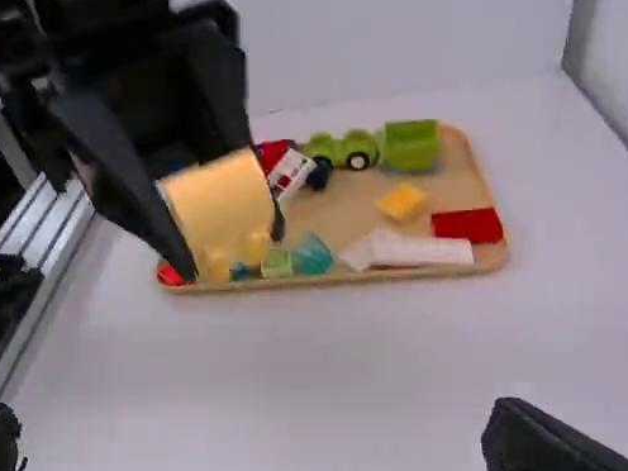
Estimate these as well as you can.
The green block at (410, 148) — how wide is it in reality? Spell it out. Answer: Seven centimetres.
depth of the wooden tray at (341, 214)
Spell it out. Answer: Sixty centimetres.
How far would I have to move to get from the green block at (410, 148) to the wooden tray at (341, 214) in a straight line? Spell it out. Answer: Eleven centimetres.
